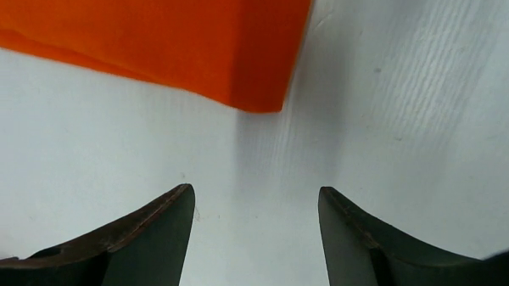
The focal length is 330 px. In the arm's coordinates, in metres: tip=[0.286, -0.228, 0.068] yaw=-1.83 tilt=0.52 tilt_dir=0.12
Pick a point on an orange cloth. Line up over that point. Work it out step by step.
Orange cloth: at (206, 19)
Going straight down, the gripper lands at: (275, 151)
Error right in the picture ≈ -0.030 m
Error up in the picture ≈ 0.072 m
Picture right, in the arm's axes = (cos(yaw), sin(yaw)) = (cos(-1.83), sin(-1.83)) = (-0.256, -0.967)
Picture up, in the arm's axes = (-sin(yaw), cos(yaw)) = (0.967, -0.256)
Move = error right × picture right + error up × picture up = -0.030 × (-0.256, -0.967) + 0.072 × (0.967, -0.256) = (0.077, 0.011) m
Target = tip + move = (0.286, -0.228) + (0.077, 0.011) = (0.363, -0.217) m
Distance to move = √(0.077² + 0.011²) = 0.078 m
Lined up before moving (within 0.02 m)? 0.078 ≥ 0.02, so no
